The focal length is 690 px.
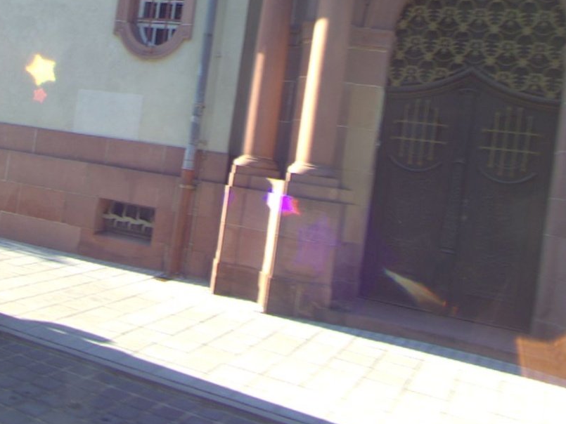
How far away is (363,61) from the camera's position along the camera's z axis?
7774mm

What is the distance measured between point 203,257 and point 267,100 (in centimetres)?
193

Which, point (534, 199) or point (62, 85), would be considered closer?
point (534, 199)

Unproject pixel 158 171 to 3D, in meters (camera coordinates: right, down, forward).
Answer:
(-1.51, -0.47, 8.36)

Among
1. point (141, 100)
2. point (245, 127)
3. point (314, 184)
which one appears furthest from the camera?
point (141, 100)

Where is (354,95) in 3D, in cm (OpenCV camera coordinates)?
(75, -122, 782)

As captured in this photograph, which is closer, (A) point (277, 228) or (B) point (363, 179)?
(A) point (277, 228)

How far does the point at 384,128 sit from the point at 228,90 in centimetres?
180

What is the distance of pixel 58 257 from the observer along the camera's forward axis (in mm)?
8358

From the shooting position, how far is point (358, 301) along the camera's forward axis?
8.15 meters

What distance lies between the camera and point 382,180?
26.9 ft

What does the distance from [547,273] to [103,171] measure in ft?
16.1

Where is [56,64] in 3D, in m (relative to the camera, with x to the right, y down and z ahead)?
(-2.96, -1.86, 8.69)

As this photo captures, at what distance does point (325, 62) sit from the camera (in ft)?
23.5

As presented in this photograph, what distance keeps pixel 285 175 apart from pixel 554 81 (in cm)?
287

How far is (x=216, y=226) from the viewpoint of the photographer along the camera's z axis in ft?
26.8

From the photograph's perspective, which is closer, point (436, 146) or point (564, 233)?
point (564, 233)

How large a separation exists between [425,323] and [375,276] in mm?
847

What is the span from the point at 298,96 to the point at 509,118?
218 cm

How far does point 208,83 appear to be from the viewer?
8211 mm

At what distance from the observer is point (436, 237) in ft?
26.6

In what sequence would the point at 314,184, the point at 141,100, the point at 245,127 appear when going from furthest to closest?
the point at 141,100
the point at 245,127
the point at 314,184

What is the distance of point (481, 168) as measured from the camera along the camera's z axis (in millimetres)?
7990
